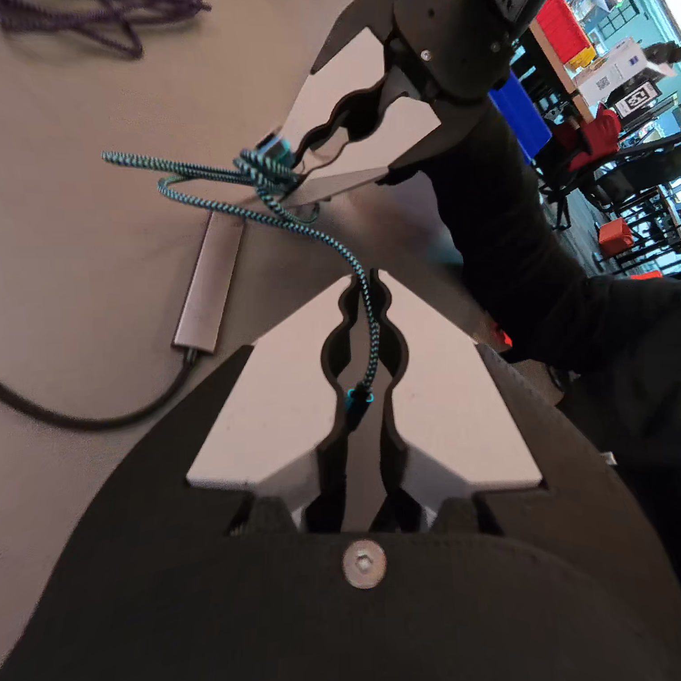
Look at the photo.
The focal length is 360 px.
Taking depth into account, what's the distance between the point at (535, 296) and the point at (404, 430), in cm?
37
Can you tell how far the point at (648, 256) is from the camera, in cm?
390
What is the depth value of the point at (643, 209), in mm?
4089
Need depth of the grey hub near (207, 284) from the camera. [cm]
22
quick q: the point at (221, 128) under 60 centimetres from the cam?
Yes.
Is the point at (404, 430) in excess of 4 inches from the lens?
No.
